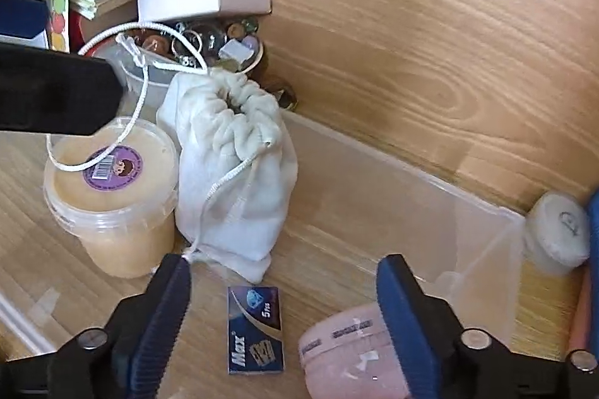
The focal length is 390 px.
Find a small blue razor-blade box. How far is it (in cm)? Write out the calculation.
Position in the image: (254, 307)
Opposite edges: (228, 330), (281, 329)
Span in the image = √((281 - 228)² + (330 - 329)²) = 53 px
Physical span ≈ 2.6 cm
Distance = focal length × physical span / span in the image = 390 × 2.6 / 53 = 19.1 cm
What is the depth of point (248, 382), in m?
0.172
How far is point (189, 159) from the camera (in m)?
0.164
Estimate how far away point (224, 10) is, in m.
0.229
